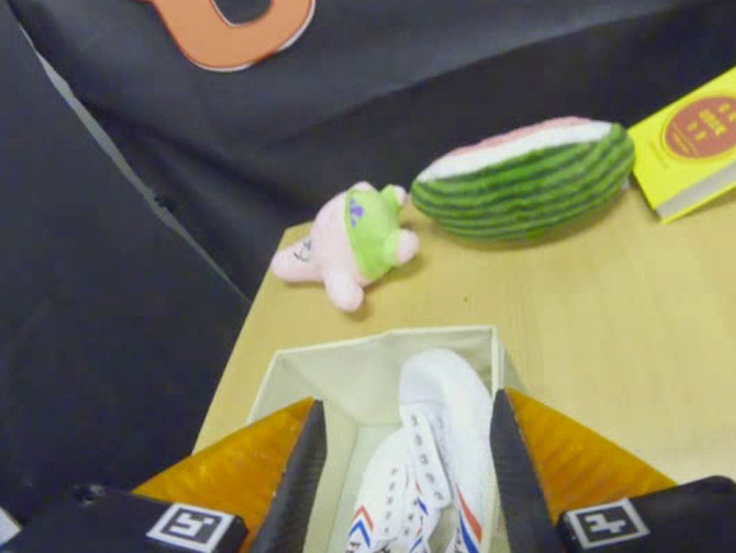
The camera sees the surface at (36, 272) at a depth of 66.5 cm.
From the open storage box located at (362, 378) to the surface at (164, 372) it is 70.7 cm.
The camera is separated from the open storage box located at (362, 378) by 36.4 cm.
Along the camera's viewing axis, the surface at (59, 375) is 70.0 cm out.
